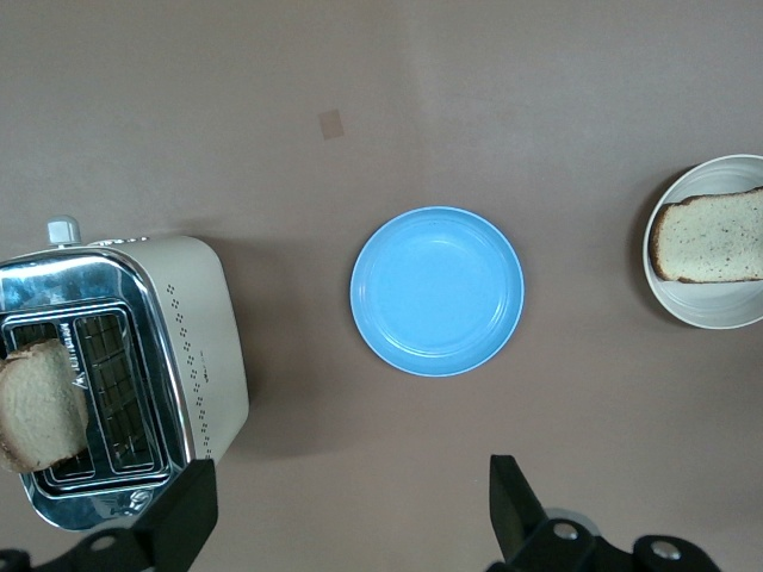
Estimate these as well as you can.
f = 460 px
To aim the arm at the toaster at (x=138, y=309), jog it nineteen centimetres left and three centimetres up.
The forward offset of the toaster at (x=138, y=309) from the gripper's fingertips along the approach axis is twenty-one centimetres.
